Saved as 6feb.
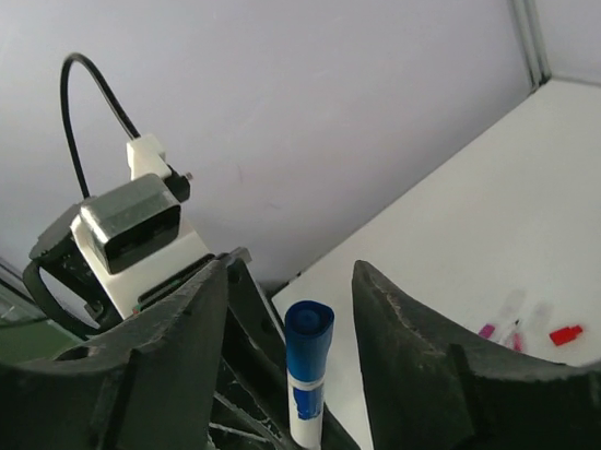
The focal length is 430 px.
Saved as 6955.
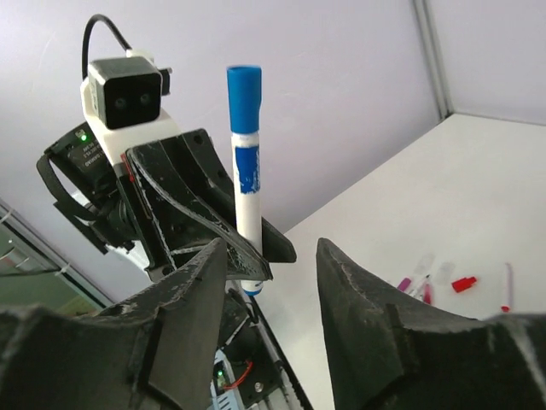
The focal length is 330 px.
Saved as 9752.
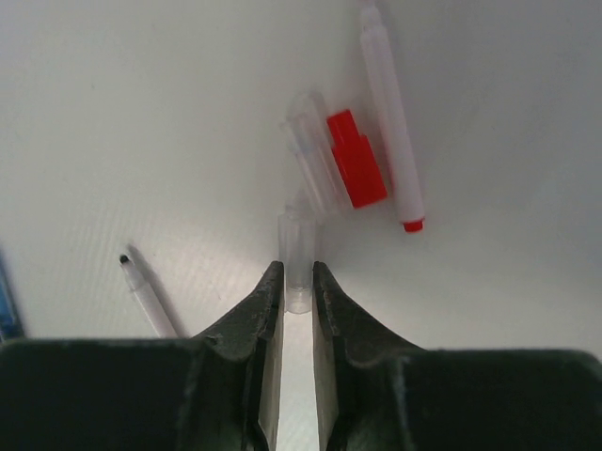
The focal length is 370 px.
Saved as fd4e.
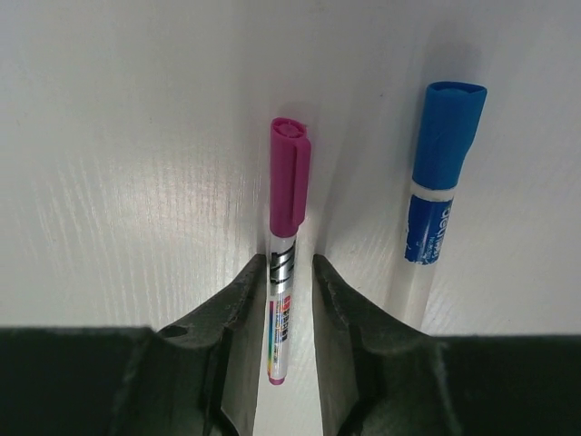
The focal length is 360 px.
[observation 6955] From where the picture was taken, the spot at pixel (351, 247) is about 67.9 cm away.
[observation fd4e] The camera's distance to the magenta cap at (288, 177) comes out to 11.8 cm.
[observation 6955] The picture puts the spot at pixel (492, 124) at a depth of 78.1 cm.
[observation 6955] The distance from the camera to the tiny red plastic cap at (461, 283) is 49.9 cm.
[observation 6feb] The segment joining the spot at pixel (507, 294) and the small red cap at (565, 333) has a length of 9.1 cm.
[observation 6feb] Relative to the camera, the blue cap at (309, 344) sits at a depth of 14.1 cm.
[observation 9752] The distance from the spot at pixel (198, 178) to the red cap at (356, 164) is 6.2 cm.
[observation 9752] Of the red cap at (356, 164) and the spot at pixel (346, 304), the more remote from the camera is the red cap at (356, 164).
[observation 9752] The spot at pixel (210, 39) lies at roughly 13.0 cm from the camera.
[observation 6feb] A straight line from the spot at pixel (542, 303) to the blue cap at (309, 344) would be 50.6 cm long.
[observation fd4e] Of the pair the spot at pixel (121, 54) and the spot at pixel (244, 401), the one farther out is the spot at pixel (121, 54).
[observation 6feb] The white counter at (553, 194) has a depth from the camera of 64.7 cm.
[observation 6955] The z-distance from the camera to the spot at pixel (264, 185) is 84.3 cm.
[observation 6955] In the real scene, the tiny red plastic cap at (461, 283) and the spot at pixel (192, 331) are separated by 51.9 cm, point to point.
